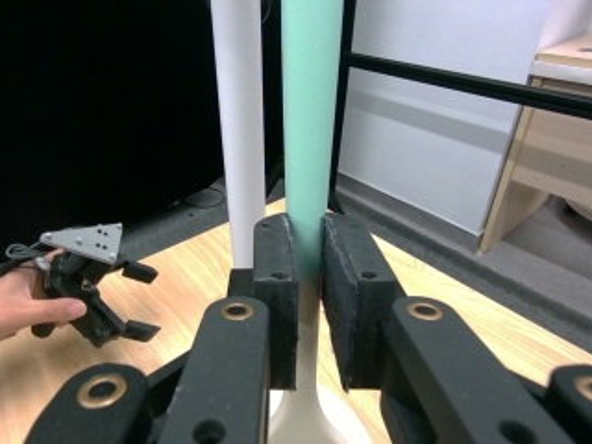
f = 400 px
<question>Check whether the distance from the camera to the point at (69, 97) exceeds 3 m.</question>
<answer>No</answer>
<question>If you measured from the camera, would the point at (73, 80) or the point at (407, 184) be closer?</question>
<answer>The point at (73, 80)</answer>
<question>Estimate the real-world distance between the point at (295, 45) and the point at (563, 141).</question>
<answer>1.47 m</answer>
<question>Depth ordering question: the point at (295, 45) in front of the point at (563, 141) relative to the camera?</question>
<answer>Yes</answer>
<question>The point at (73, 80) to the point at (352, 176), how far?</question>
<answer>1.26 m</answer>
<question>Depth to the point at (352, 176), please.</question>
<answer>1.99 m</answer>
<question>What's the depth of the point at (239, 235) in this frame?</question>
<answer>0.20 m</answer>
